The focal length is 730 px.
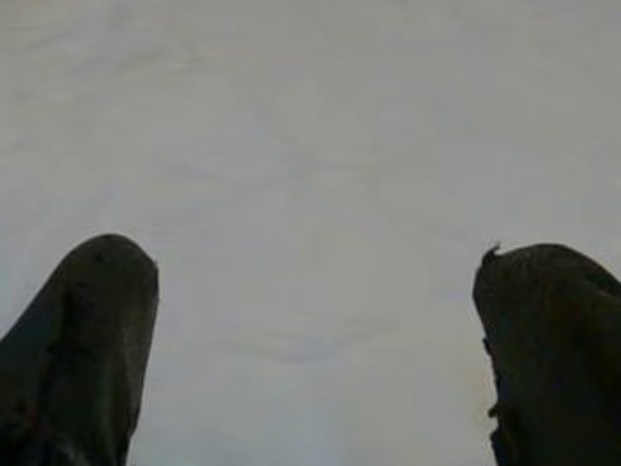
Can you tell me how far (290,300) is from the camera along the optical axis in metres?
0.347

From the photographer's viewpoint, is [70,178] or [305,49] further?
[305,49]

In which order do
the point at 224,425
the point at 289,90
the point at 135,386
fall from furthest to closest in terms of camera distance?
1. the point at 289,90
2. the point at 224,425
3. the point at 135,386

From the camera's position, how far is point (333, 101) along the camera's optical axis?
1.509ft

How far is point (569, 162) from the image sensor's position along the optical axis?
42.8 cm

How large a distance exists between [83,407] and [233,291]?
28.2cm

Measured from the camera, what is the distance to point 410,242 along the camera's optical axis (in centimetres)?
37.5

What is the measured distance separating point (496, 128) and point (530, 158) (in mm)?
32

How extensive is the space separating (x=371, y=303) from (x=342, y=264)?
27 mm

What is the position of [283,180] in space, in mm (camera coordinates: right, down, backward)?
(-15, -29, -404)

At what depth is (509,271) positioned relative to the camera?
9.9 cm

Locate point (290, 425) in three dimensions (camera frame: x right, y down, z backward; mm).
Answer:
(-9, 83, -313)

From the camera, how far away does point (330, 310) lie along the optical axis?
1.131 feet

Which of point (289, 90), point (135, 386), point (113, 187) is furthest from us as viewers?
point (289, 90)

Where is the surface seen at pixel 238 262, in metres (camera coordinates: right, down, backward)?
(-0.036, 0.015, -0.360)

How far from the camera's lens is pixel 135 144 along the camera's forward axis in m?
0.416

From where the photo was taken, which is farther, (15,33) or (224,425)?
(15,33)

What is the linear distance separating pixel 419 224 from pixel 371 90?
0.125m

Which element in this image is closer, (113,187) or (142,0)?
(113,187)

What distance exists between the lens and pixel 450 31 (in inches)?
20.96

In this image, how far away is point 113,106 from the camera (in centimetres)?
44.1

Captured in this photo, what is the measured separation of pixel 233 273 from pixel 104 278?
0.875ft

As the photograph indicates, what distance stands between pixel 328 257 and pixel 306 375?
0.220ft
